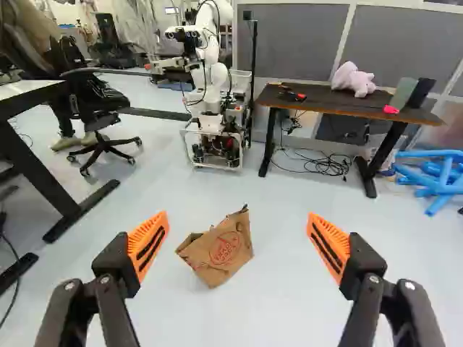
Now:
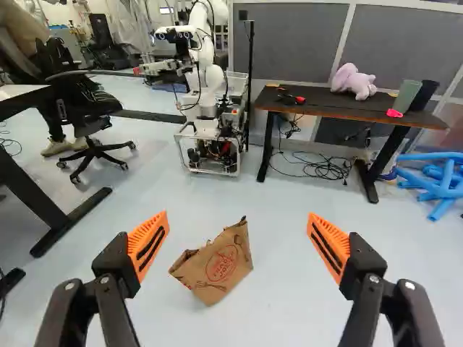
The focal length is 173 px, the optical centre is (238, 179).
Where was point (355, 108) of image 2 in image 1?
[355, 105]
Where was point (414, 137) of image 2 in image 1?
[413, 135]
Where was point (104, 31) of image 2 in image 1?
[110, 30]
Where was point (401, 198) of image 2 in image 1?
[399, 194]
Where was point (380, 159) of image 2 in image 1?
[378, 155]
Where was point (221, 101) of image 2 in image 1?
[224, 98]
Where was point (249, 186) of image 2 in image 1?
[251, 180]
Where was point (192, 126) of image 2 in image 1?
[196, 123]
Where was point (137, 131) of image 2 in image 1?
[143, 127]
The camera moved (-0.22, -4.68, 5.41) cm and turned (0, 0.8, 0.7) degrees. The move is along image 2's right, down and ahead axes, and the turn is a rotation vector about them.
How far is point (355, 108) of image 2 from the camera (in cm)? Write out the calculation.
Same point in image 1: (355, 105)
Lens distortion: small
Corrected for the turn = (355, 105) rotated by (0, -0.8, -0.7) degrees = (351, 104)
Shift in x = 351 - 355 = -4 px, too small to triangulate
Depth by eye: about 107.3 cm
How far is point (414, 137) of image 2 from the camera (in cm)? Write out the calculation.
Same point in image 1: (413, 135)
Lens distortion: small
Corrected for the turn = (413, 135) rotated by (0, -0.8, -0.7) degrees = (408, 134)
Shift in x = 408 - 414 = -6 px, too small to triangulate
Depth by eye: about 154.9 cm
